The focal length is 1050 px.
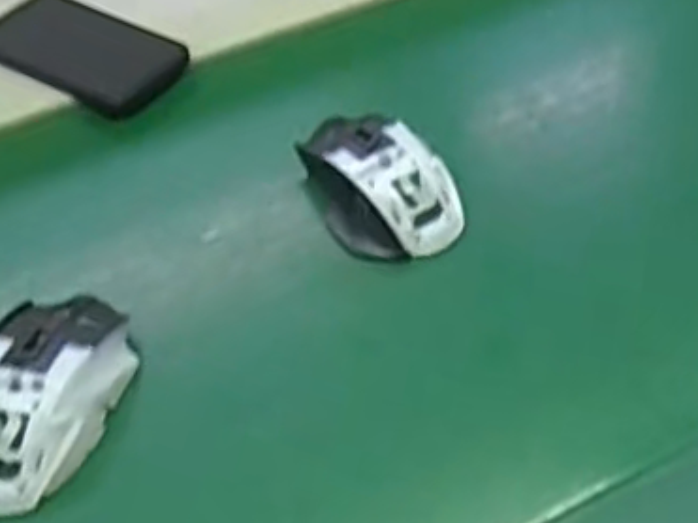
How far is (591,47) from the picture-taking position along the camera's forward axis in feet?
2.73

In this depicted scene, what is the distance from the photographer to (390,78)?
732 millimetres

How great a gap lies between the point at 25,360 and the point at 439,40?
1.228ft

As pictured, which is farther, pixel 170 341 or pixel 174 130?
pixel 174 130

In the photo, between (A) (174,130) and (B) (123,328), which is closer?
(B) (123,328)

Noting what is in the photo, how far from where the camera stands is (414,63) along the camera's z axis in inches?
29.11

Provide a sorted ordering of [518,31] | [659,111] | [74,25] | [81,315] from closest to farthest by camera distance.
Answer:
[81,315], [74,25], [518,31], [659,111]

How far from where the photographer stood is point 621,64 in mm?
862

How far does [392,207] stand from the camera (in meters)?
0.58

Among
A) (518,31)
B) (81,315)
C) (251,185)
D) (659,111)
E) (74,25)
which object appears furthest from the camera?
(659,111)

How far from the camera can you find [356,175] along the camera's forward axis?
581 millimetres

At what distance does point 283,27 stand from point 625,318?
31.7cm

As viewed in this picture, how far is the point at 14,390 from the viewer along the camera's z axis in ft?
1.69

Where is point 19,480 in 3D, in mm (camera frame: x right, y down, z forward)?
(-149, 99, 503)

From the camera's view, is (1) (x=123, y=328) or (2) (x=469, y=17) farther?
(2) (x=469, y=17)

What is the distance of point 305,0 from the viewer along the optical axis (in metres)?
0.73

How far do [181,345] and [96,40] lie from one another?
9.76 inches

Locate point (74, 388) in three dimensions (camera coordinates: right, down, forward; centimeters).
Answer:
(-12.8, 5.9, 51.4)

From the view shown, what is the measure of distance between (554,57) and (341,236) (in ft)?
1.02

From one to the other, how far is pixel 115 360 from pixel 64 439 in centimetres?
4.9

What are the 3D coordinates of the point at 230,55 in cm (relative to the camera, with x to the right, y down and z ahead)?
(-7.8, -13.6, 70.0)

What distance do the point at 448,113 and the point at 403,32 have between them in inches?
3.35

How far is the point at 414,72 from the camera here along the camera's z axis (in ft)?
2.44
